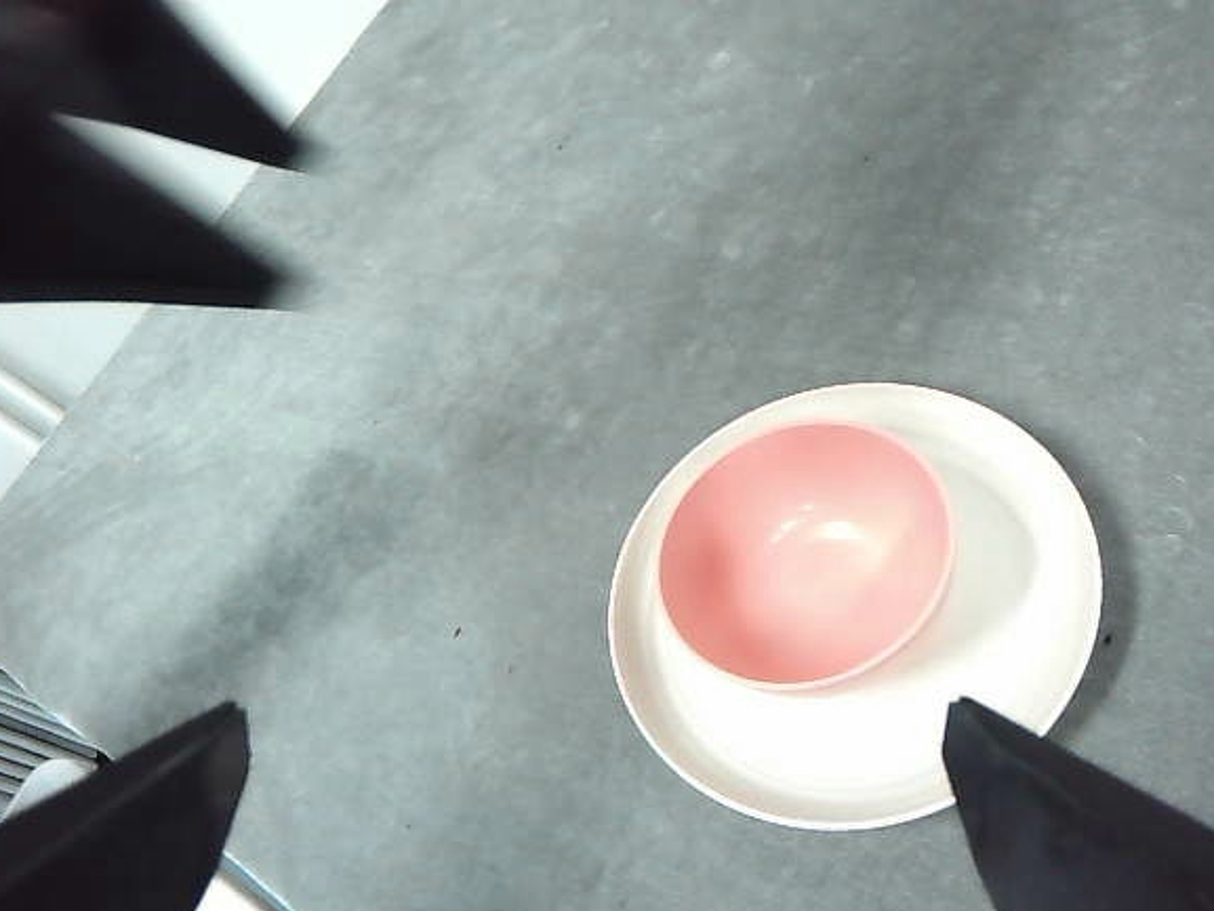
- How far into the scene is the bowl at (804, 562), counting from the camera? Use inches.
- 16.9in
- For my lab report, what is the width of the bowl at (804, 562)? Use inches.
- 4.6in
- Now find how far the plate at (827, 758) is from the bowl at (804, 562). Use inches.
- 3.5in
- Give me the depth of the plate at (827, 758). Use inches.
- 14.9in
